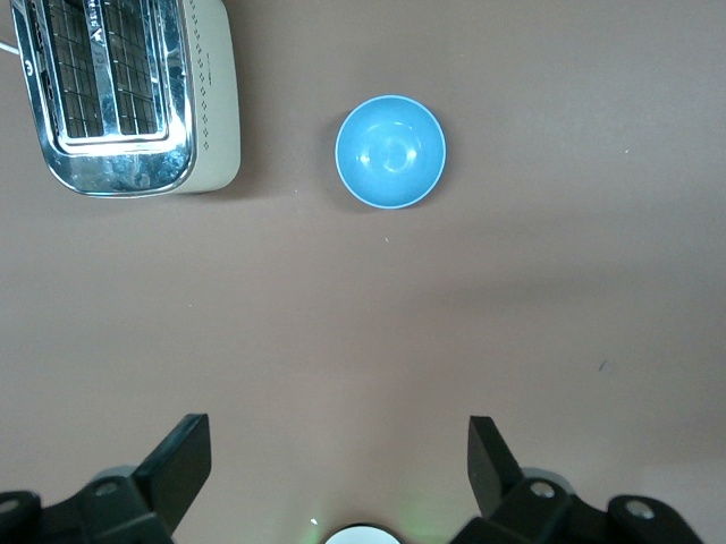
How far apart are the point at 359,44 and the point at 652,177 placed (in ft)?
1.41

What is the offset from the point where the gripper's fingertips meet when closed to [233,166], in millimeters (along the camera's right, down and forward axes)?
(-158, -202, 389)

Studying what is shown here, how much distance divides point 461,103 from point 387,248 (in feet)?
0.70

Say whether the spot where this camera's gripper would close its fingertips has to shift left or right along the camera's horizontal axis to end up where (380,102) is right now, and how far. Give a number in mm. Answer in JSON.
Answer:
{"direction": "right", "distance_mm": 28}

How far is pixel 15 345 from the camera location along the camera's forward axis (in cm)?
65.1

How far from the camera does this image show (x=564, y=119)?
1.886ft

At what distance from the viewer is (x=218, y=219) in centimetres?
60.9

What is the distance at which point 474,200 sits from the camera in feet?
1.97

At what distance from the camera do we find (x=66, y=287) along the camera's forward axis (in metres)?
0.63

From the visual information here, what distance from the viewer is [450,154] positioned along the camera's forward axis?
59.0 centimetres

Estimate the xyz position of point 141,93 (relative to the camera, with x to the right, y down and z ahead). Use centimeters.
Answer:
(-22.6, -18.4, 43.7)

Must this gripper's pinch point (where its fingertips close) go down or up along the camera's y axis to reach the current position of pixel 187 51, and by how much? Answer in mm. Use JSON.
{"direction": "up", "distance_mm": 275}

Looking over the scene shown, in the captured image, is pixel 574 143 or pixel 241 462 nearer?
pixel 574 143

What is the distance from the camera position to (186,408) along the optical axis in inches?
26.36

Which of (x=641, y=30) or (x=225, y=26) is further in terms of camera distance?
(x=641, y=30)

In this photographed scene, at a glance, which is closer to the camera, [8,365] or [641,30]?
[641,30]

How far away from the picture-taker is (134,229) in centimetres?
61.3

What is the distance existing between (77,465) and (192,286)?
1.182 feet

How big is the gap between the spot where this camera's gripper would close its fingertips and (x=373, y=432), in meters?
0.54

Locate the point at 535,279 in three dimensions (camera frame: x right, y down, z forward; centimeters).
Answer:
(24.0, 0.3, 62.0)

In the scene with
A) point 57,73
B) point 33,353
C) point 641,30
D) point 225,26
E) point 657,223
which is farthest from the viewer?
point 33,353

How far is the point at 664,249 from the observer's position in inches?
23.96

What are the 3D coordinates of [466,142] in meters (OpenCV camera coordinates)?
(0.134, -0.180, 0.585)

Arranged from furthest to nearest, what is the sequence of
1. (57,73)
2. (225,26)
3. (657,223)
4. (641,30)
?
1. (657,223)
2. (641,30)
3. (225,26)
4. (57,73)

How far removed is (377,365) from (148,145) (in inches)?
16.25

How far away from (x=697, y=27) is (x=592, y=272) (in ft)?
1.08

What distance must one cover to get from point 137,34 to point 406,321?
462mm
